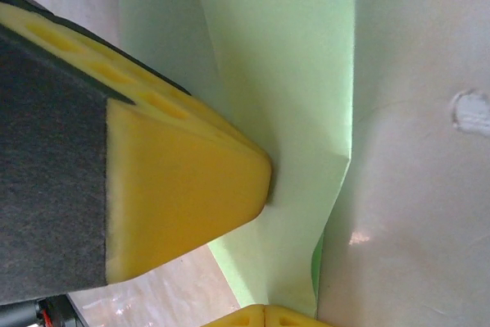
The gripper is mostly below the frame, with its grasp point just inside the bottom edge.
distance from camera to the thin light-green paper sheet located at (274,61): 77 mm
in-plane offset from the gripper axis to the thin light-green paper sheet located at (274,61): 2 mm right and 69 mm up
